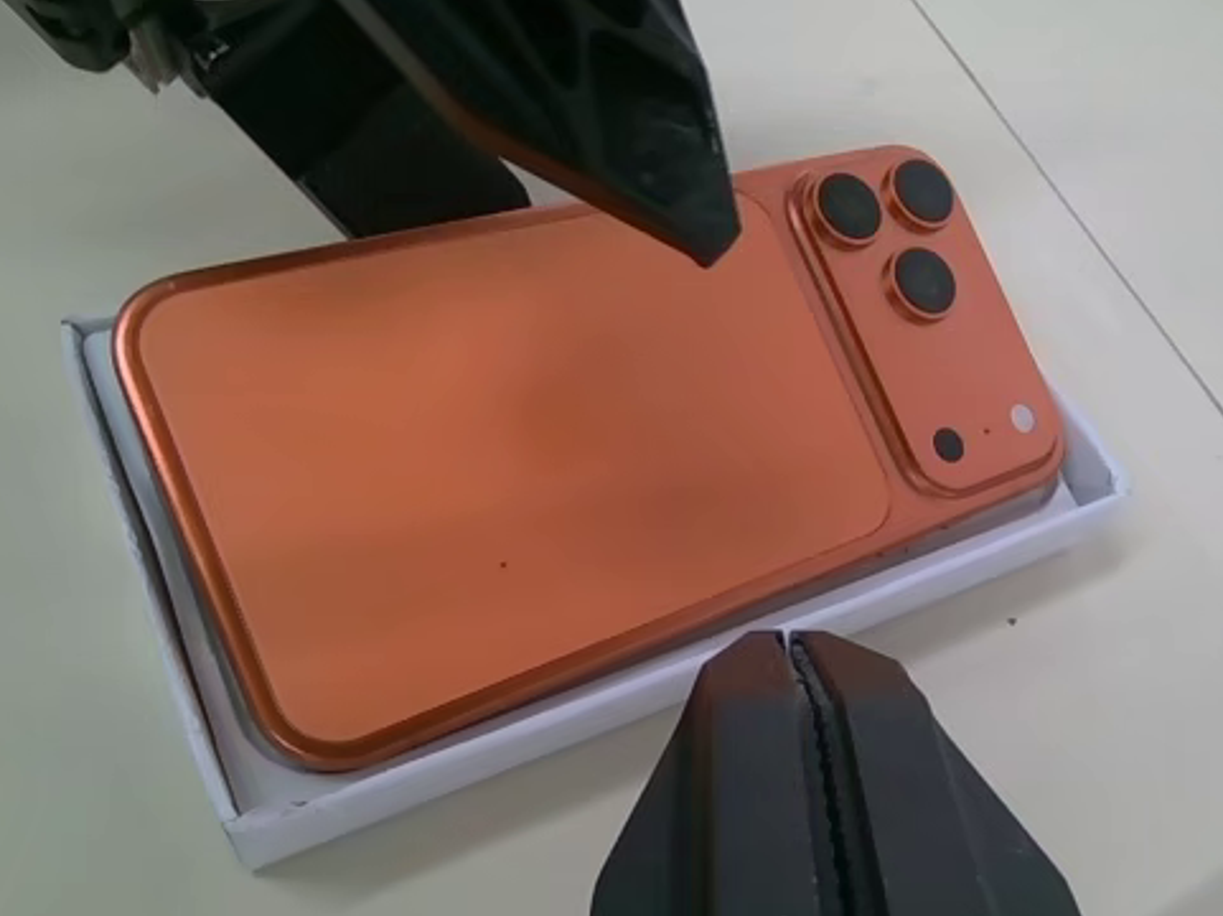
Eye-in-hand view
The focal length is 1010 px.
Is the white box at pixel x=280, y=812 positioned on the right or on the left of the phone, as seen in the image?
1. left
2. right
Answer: 1.
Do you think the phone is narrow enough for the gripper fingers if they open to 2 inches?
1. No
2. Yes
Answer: 1.
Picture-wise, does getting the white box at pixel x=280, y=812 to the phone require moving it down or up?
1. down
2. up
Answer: 2.
